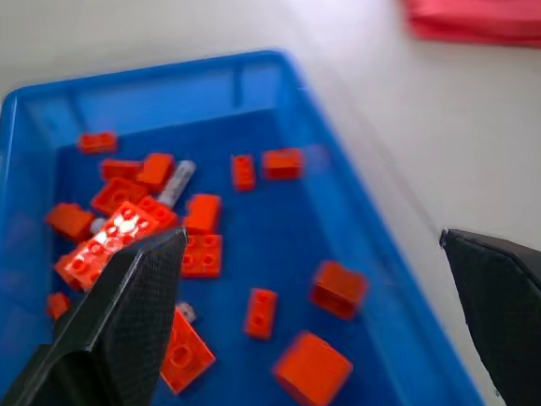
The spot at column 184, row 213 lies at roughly 0.283 m from the camera.
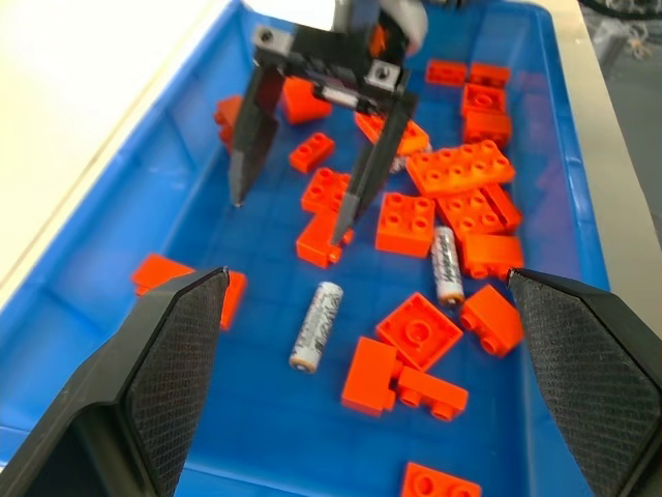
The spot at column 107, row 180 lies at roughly 0.189 m from the camera.
